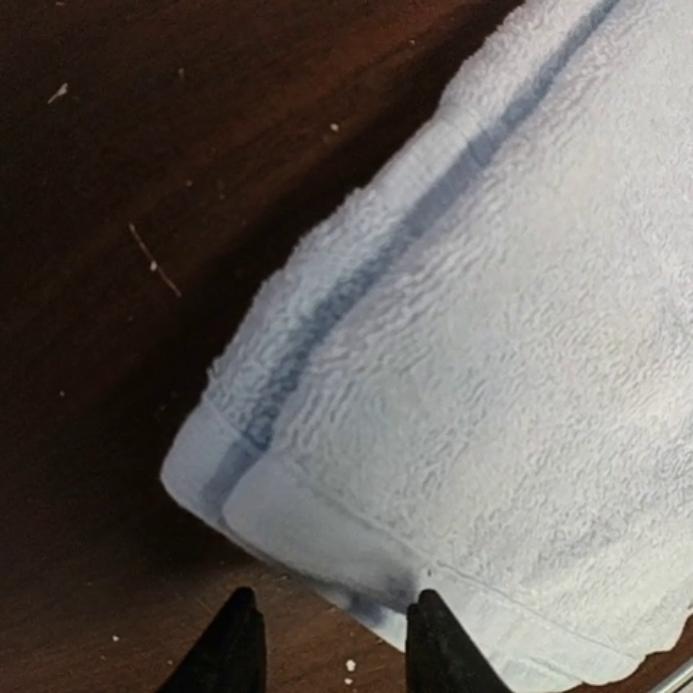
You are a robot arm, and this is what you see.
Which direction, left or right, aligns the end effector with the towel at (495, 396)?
right
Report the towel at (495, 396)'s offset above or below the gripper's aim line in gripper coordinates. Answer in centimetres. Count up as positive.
3.8
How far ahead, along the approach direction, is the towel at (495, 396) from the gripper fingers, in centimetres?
2.6
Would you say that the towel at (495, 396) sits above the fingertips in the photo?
yes
